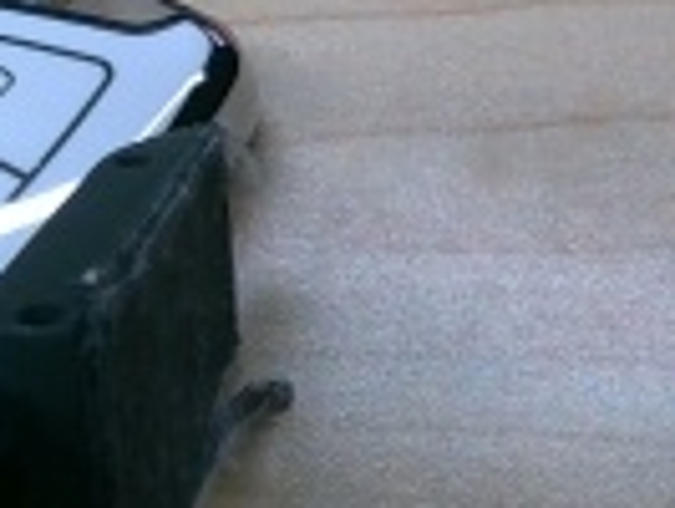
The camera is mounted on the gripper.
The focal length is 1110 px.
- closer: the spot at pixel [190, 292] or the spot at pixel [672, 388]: The spot at pixel [190, 292]
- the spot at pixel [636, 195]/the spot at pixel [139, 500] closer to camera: The spot at pixel [139, 500]
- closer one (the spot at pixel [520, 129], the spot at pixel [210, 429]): The spot at pixel [210, 429]
